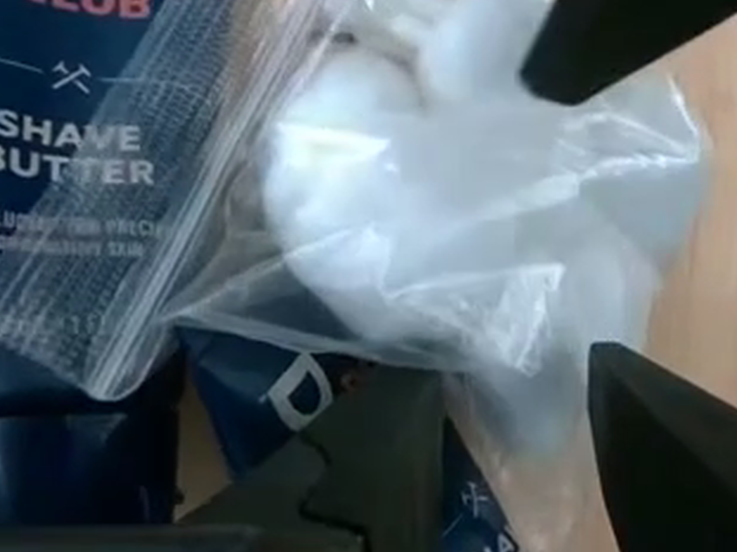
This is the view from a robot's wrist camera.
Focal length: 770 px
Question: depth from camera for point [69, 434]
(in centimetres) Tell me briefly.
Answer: Point [69, 434] sits 9 centimetres from the camera.

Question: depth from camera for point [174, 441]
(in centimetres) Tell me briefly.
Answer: Point [174, 441] sits 10 centimetres from the camera.

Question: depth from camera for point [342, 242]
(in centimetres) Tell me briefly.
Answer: Point [342, 242] sits 10 centimetres from the camera.

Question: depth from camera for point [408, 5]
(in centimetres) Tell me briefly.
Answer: Point [408, 5] sits 11 centimetres from the camera.

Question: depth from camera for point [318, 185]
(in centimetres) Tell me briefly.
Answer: Point [318, 185] sits 10 centimetres from the camera.

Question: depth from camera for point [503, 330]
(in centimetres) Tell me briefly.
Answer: Point [503, 330] sits 10 centimetres from the camera.

